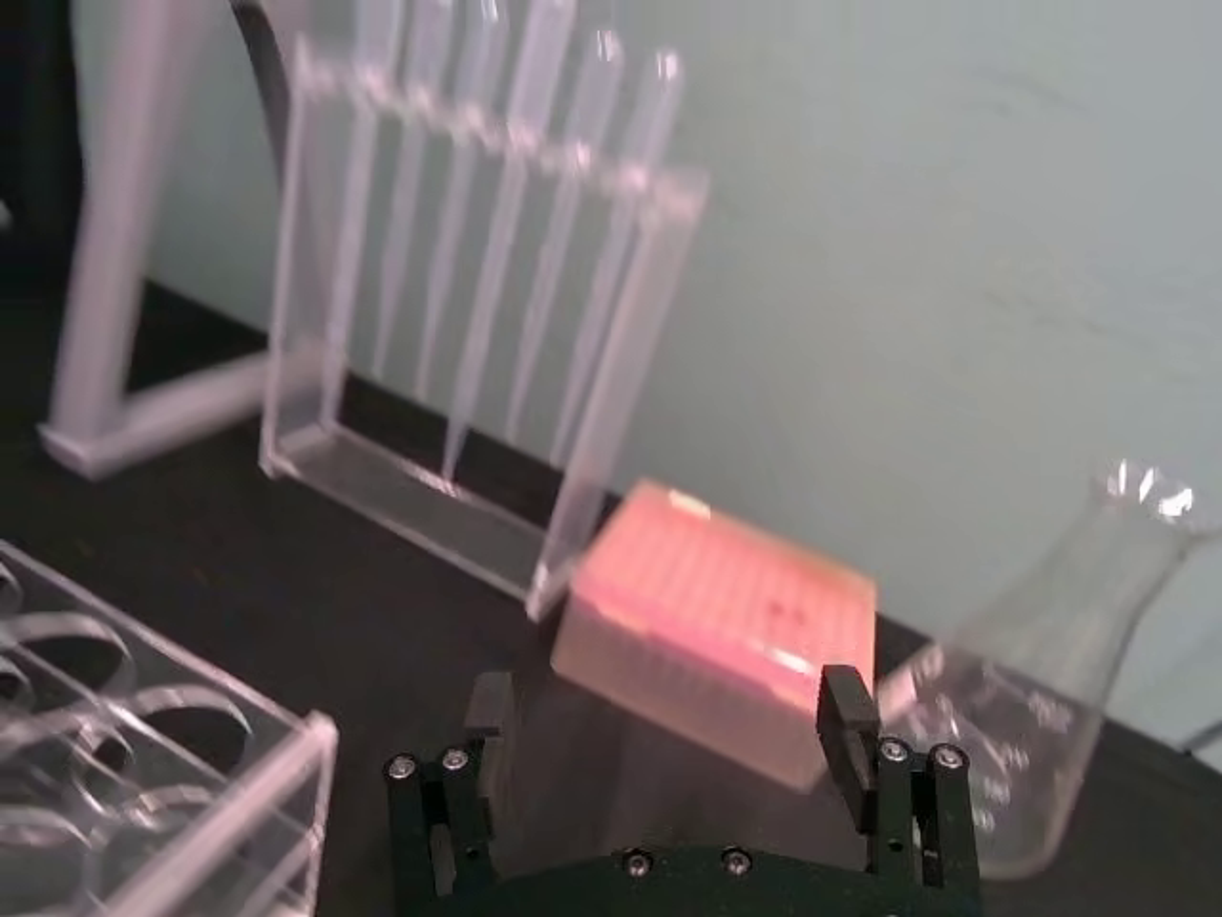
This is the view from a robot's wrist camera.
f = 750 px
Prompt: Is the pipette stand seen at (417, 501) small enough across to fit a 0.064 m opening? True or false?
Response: false

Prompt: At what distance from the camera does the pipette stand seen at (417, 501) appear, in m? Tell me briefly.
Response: 0.369 m from the camera.

